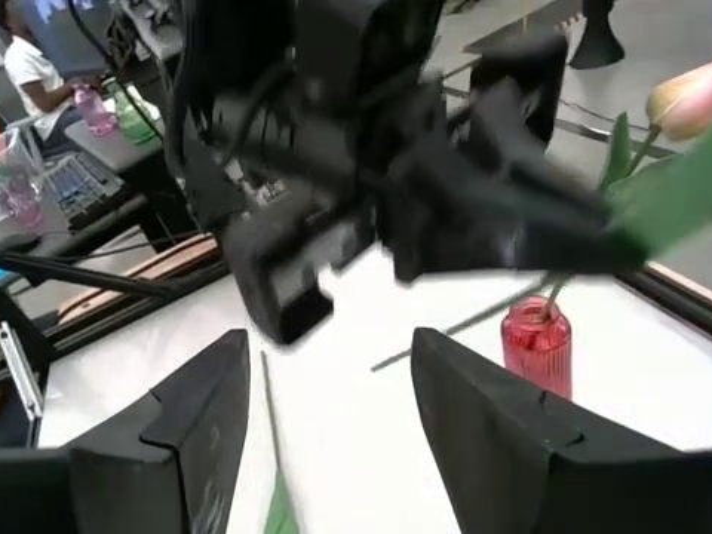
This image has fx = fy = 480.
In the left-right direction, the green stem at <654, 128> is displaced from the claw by 0.177 meters to the right.
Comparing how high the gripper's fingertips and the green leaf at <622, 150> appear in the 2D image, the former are lower.
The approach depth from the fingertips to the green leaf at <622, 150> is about 0.181 meters.
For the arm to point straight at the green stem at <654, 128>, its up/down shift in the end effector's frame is 0.036 meters up.
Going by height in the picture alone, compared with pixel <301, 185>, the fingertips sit lower.
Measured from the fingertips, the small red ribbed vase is 0.321 meters away.
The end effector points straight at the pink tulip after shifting 0.182 meters to the right and 0.051 meters up.
